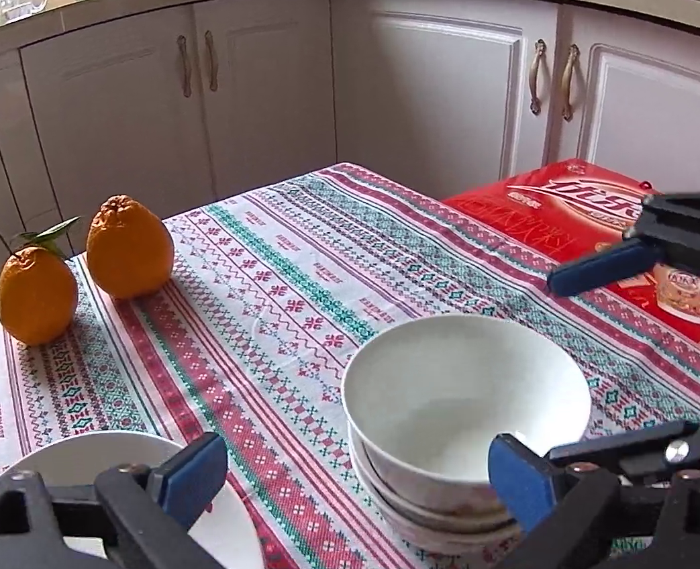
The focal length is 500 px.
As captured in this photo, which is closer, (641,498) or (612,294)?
(641,498)

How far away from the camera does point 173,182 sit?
1.095 meters

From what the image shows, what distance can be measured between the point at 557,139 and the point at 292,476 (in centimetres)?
80.8

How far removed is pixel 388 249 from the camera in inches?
19.09

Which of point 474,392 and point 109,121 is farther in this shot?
point 109,121

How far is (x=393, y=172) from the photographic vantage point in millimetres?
1242

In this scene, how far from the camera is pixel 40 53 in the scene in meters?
0.758

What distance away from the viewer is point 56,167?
88.9 centimetres

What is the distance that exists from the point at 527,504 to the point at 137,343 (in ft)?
1.121

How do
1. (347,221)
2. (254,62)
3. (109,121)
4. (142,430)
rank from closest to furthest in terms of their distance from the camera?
(142,430), (347,221), (109,121), (254,62)

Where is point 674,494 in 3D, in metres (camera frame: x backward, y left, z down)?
(-0.083, -0.070, 0.043)

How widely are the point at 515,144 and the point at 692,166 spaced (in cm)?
35.6

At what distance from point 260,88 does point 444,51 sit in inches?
17.72

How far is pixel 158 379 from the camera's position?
0.343 meters

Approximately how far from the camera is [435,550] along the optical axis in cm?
21.0

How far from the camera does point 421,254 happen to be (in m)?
0.475

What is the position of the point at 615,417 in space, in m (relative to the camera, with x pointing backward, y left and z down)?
(-0.300, -0.182, 0.088)

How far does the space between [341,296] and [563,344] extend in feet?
0.613

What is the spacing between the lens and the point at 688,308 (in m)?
0.419

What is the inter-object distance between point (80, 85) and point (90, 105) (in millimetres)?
50

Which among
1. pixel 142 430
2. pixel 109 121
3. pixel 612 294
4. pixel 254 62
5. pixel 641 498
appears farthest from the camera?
pixel 254 62

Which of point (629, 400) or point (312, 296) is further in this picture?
point (312, 296)

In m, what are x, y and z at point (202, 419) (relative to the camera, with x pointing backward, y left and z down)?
(-0.312, 0.098, 0.088)
